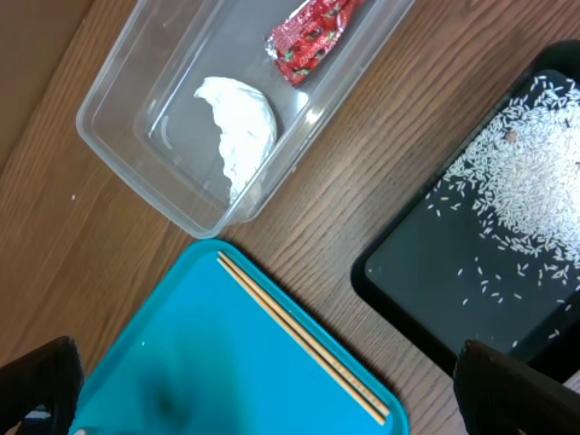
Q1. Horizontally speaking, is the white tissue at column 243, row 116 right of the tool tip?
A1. no

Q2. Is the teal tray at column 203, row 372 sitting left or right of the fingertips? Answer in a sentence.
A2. With respect to the fingers, the teal tray at column 203, row 372 is located on the left.

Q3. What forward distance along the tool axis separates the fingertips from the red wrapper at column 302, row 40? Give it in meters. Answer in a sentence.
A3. Along where the gripper points, the separation between its tips and the red wrapper at column 302, row 40 is 0.344 meters.

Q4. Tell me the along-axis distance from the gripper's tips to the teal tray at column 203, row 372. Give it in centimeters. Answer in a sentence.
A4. The forward distance from the fingertips along the gripper's pointing direction to the teal tray at column 203, row 372 is 26.7 centimeters.

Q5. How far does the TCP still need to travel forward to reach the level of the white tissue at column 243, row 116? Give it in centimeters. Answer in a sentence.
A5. Looking down the gripper's axis, the fingertips are behind the white tissue at column 243, row 116 by 32.2 centimeters.

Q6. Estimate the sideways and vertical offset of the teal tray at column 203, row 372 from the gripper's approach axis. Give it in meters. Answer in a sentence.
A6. To line the gripper up with the teal tray at column 203, row 372 in its own frame, it should move 0.075 meters left and 0.285 meters down.

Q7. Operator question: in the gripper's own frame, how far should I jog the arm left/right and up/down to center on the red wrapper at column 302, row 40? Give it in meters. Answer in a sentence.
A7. To center the red wrapper at column 302, row 40 on the tool axis, the gripper moves 0.033 meters right and 0.069 meters up.

